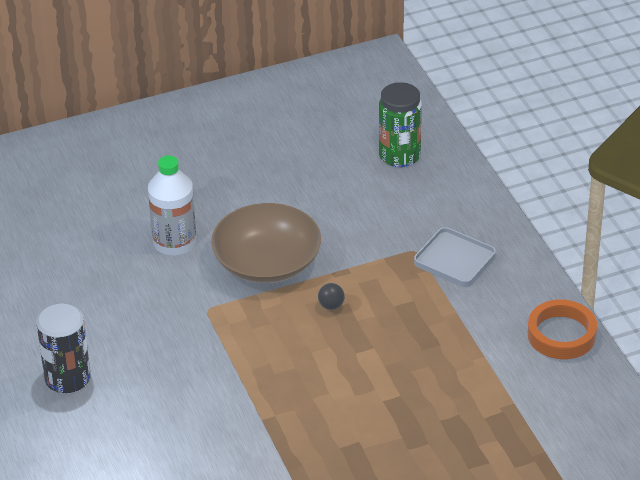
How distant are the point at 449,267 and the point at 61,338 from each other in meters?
0.62

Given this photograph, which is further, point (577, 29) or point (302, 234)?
point (577, 29)

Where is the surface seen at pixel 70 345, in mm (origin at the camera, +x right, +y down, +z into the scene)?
(-347, 147, 3062)

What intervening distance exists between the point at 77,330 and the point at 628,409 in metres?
0.78

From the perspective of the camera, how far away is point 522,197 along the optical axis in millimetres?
4723

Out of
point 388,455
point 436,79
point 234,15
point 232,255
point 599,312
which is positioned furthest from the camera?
point 436,79

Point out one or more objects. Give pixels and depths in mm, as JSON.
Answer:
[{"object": "tray", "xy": [454, 257], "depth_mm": 3320}, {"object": "jar", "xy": [400, 124], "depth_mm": 3415}]

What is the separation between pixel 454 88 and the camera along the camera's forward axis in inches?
196.96

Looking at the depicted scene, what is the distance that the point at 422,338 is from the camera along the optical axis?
3198 millimetres

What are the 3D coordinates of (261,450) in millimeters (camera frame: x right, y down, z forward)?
(-81, 291, 3042)

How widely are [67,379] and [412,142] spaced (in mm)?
700

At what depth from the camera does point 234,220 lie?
3.35m

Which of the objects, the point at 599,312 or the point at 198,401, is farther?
the point at 599,312

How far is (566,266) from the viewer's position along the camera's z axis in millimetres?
4561

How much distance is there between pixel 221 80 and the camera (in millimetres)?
3652

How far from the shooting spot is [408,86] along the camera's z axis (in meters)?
3.43

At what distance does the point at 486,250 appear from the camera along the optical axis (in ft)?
10.93

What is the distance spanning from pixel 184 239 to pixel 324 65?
0.51m
